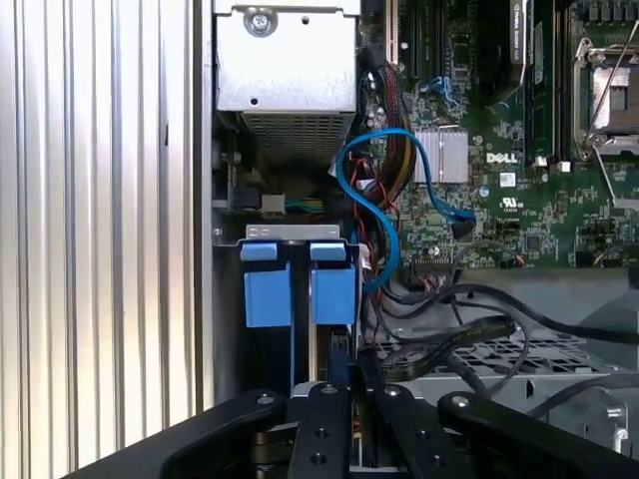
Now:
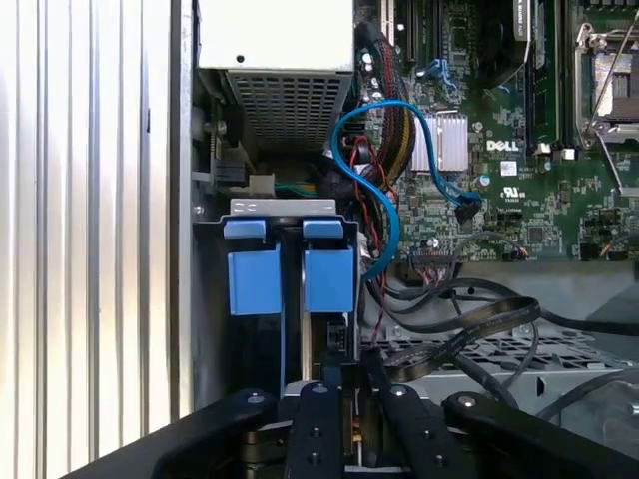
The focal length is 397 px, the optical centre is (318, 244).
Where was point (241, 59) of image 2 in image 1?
[255, 102]
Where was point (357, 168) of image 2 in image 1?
[362, 183]
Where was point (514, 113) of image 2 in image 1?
[514, 126]
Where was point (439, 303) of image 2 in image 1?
[440, 308]
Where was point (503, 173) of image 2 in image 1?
[502, 184]
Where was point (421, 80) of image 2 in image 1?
[424, 95]
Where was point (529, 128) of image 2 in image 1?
[528, 140]
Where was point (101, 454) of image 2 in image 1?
[126, 443]
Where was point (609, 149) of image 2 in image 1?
[605, 161]
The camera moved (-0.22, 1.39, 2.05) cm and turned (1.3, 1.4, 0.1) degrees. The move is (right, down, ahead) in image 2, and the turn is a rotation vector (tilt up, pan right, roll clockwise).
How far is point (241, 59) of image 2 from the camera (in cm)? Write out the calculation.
In image 1: (255, 102)
Lens distortion: small
Corrected for the turn = (255, 102) rotated by (-1.3, -1.4, -0.1) degrees = (245, 112)
Shift in y = 112 − 59 = 53 px
Pixels from centre = 112 − 244 = -132 px
Depth = (focal length × move down − pixels from centre × move ahead) ÷ shift = (397 × 1.39 − (-132) × 2.05) ÷ 53 = (551.83 − (-270.6)) ÷ 53 = 822.43 ÷ 53 = 15.5 cm
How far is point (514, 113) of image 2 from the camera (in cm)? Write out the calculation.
In image 1: (514, 126)
Lens distortion: small
Corrected for the turn = (514, 126) rotated by (-1.3, -1.4, -0.1) degrees = (501, 137)
Shift in y = 137 − 113 = 24 px
Pixels from centre = 137 − 244 = -107 px
Depth = (focal length × move down − pixels from centre × move ahead) ÷ shift = (397 × 1.39 − (-107) × 2.05) ÷ 24 = (551.83 − (-219.35)) ÷ 24 = 771.18 ÷ 24 = 32.1 cm
